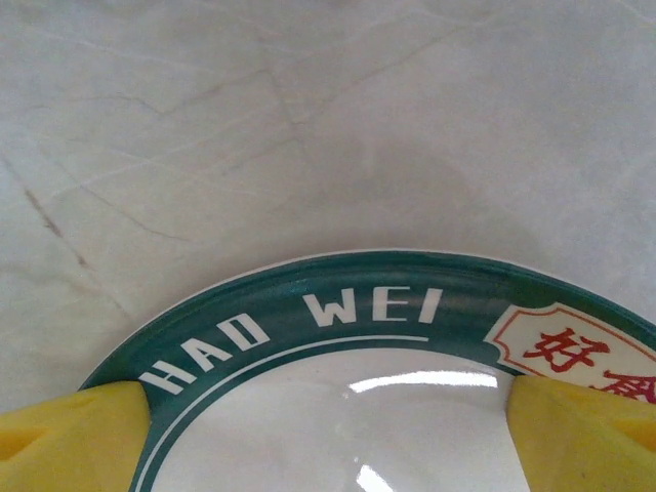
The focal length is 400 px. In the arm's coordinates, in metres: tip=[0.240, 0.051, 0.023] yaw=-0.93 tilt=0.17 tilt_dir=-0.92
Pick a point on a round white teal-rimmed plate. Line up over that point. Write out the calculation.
Round white teal-rimmed plate: at (338, 309)
Going straight down, the gripper lands at: (323, 388)
Error right in the image ≈ 0.003 m
Error up in the image ≈ 0.023 m
Image right, in the arm's axes = (cos(yaw), sin(yaw)) = (cos(-0.93), sin(-0.93)) = (0.598, -0.802)
Image up, in the arm's axes = (-sin(yaw), cos(yaw)) = (0.802, 0.598)
Move = error right · image right + error up · image up = 0.003 · (0.598, -0.802) + 0.023 · (0.802, 0.598) = (0.020, 0.011) m
New position = tip + move = (0.240, 0.051) + (0.020, 0.011) = (0.260, 0.062) m
Distance to move = √(0.020² + 0.011²) = 0.023 m
Lined up before the move (within 0.02 m)? 0.023 ≥ 0.02, so no
